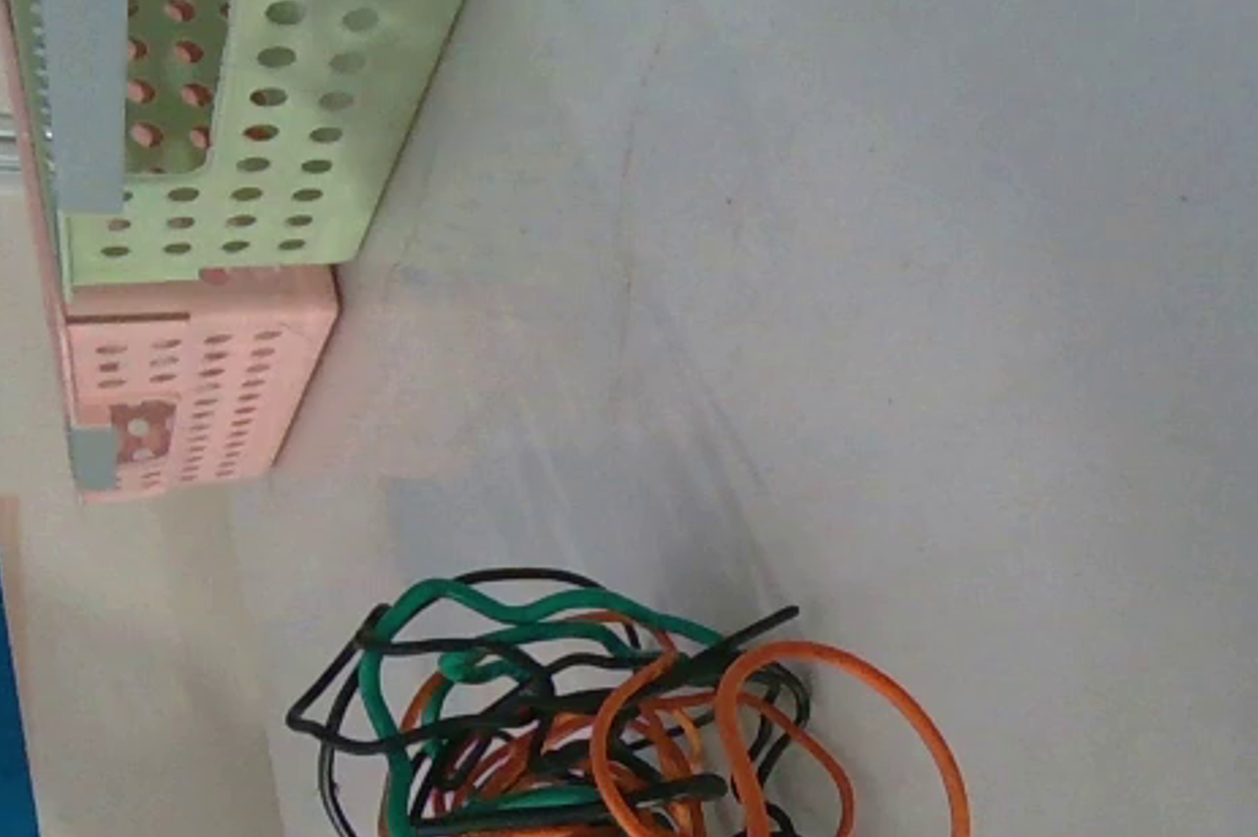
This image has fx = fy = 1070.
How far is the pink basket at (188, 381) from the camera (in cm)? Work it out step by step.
Real size: about 8.0 cm
Edges: (69, 395), (312, 368)
Size in pixels = sqrt((312 - 69)^2 + (395 - 368)^2) = 244 px
Distance from the camera = focal length * real size / size in pixels = 1070 * 8.0 / 244 = 35.1 cm
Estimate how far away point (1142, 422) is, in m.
0.107
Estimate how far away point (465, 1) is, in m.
0.237
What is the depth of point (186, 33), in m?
0.213
